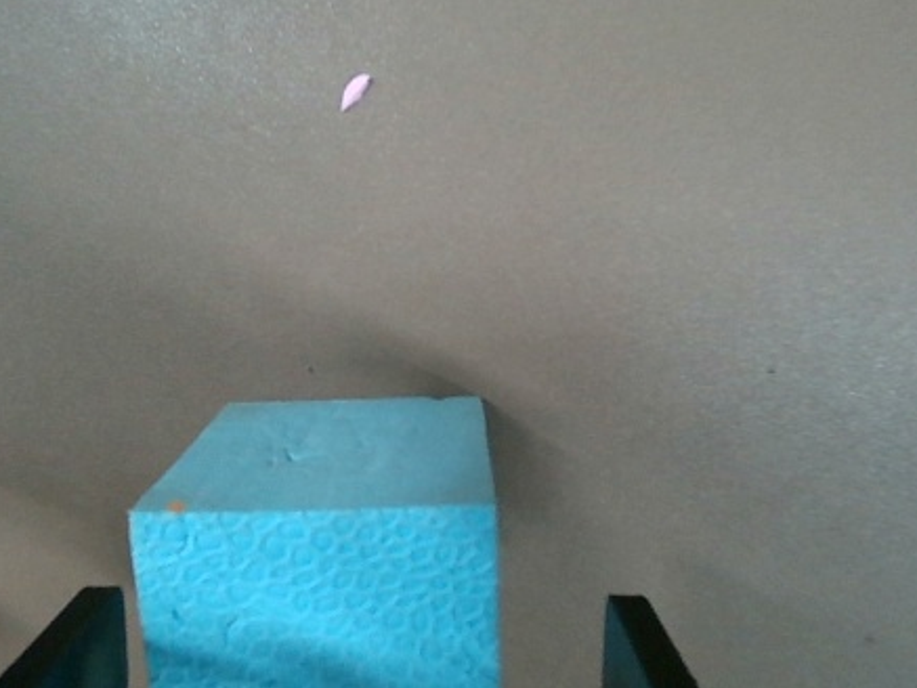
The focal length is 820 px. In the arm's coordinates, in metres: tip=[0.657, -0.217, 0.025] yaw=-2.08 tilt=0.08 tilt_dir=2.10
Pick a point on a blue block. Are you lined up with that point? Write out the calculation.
Blue block: pixel (315, 544)
Spot straight below the gripper: (366, 635)
Error right in the image ≈ -0.004 m
Error up in the image ≈ 0.033 m
Image right, in the arm's axes = (cos(yaw), sin(yaw)) = (cos(-2.08), sin(-2.08)) = (-0.487, -0.873)
Image up, in the arm's axes = (-sin(yaw), cos(yaw)) = (0.873, -0.487)
Move = error right · image right + error up · image up = -0.004 · (-0.487, -0.873) + 0.033 · (0.873, -0.487) = (0.031, -0.013) m
Goal = tip + move = (0.657, -0.217) + (0.031, -0.013) = (0.688, -0.230) m
Length of the move = √(0.031² + (-0.013)²) = 0.034 m
Lined up (within 0.02 m)? 0.034 ≥ 0.02, so no
